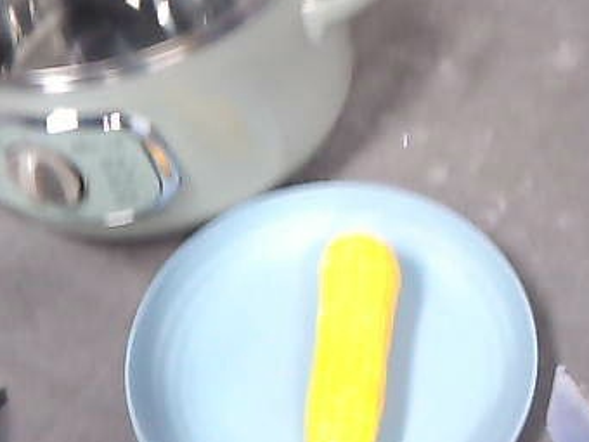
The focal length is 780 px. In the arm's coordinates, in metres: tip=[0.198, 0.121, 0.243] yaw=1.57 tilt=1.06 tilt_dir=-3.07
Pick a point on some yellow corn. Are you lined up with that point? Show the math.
Yellow corn: pixel (352, 331)
Spot straight below the gripper: below the picture
Offset right in the picture ~ 0.008 m
Offset up in the picture ~ 0.139 m
Picture right, in the arm's axes = (cos(yaw), sin(yaw)) = (cos(1.57), sin(1.57)) = (0.001, 1.000)
Picture up, in the arm's axes = (-sin(yaw), cos(yaw)) = (-1.000, 0.001)
Move = offset right * picture right + offset up * picture up = 0.008 * (0.001, 1.000) + 0.139 * (-1.000, 0.001) = (-0.139, 0.008) m
New position = tip + move = (0.198, 0.121) + (-0.139, 0.008) = (0.059, 0.129) m
Length of the move = sqrt((-0.139)**2 + 0.008**2) = 0.139 m
Lined up (within 0.02 m)? 0.139 >= 0.02, so no
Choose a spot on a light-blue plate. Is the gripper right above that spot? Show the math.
Light-blue plate: pixel (208, 364)
Spot straight below the gripper: below the picture
Offset right in the picture ~ -0.068 m
Offset up in the picture ~ 0.146 m
Picture right, in the arm's axes = (cos(yaw), sin(yaw)) = (cos(1.57), sin(1.57)) = (0.001, 1.000)
Picture up, in the arm's axes = (-sin(yaw), cos(yaw)) = (-1.000, 0.001)
Move = offset right * picture right + offset up * picture up = -0.068 * (0.001, 1.000) + 0.146 * (-1.000, 0.001) = (-0.146, -0.068) m
New position = tip + move = (0.198, 0.121) + (-0.146, -0.068) = (0.052, 0.053) m
Length of the move = sqrt((-0.146)**2 + (-0.068)**2) = 0.161 m
Lined up (within 0.02 m)? 0.161 >= 0.02, so no
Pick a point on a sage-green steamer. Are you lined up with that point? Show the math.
Sage-green steamer: pixel (222, 103)
Spot straight below the gripper: below the picture
Offset right in the picture ~ -0.048 m
Offset up in the picture ~ 0.233 m
Picture right, in the arm's axes = (cos(yaw), sin(yaw)) = (cos(1.57), sin(1.57)) = (0.001, 1.000)
Picture up, in the arm's axes = (-sin(yaw), cos(yaw)) = (-1.000, 0.001)
Move = offset right * picture right + offset up * picture up = -0.048 * (0.001, 1.000) + 0.233 * (-1.000, 0.001) = (-0.233, -0.048) m
New position = tip + move = (0.198, 0.121) + (-0.233, -0.048) = (-0.035, 0.073) m
Length of the move = sqrt((-0.233)**2 + (-0.048)**2) = 0.238 m
Lined up (within 0.02 m)? 0.238 >= 0.02, so no
